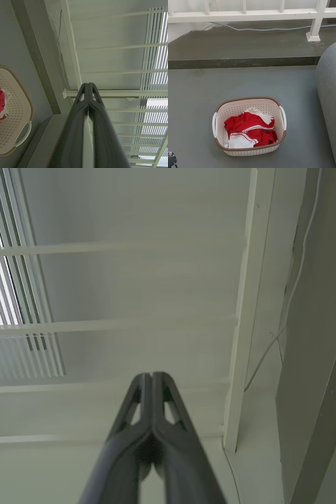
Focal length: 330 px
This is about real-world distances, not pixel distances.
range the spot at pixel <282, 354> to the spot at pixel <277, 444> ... 29.2 cm.
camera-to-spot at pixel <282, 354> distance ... 108.3 cm.
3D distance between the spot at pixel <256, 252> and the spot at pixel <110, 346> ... 56.7 cm.
